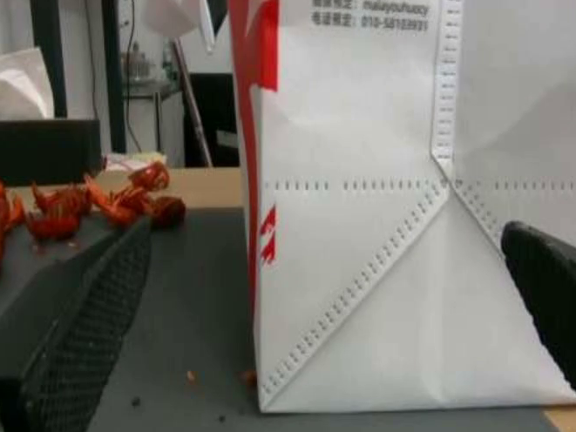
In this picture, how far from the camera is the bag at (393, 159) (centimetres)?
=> It's roughly 21.1 cm from the lens.
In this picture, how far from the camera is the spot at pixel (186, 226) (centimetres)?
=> It's roughly 48.9 cm from the lens.
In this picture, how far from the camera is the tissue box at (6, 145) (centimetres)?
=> It's roughly 64.6 cm from the lens.
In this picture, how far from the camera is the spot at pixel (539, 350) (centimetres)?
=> It's roughly 23.4 cm from the lens.
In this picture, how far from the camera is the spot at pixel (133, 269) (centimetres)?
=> It's roughly 10.8 cm from the lens.
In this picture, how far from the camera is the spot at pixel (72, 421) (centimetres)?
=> It's roughly 8.2 cm from the lens.
